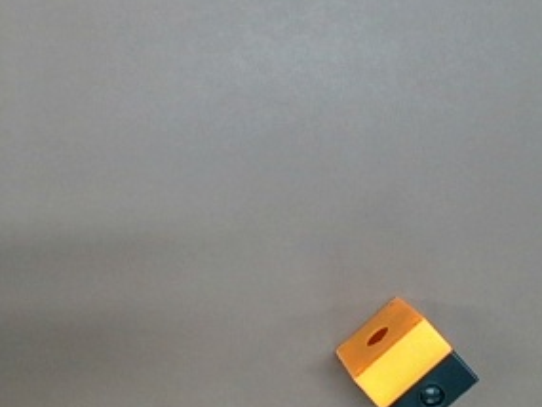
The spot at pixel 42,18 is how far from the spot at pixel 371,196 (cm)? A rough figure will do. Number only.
31
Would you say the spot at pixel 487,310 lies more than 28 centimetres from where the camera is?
Yes
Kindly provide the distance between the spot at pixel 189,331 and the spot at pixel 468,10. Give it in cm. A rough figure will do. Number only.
36
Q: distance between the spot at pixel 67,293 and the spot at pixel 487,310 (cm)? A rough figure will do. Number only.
36
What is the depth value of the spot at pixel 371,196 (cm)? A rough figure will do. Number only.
64
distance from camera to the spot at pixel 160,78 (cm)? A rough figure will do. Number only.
61
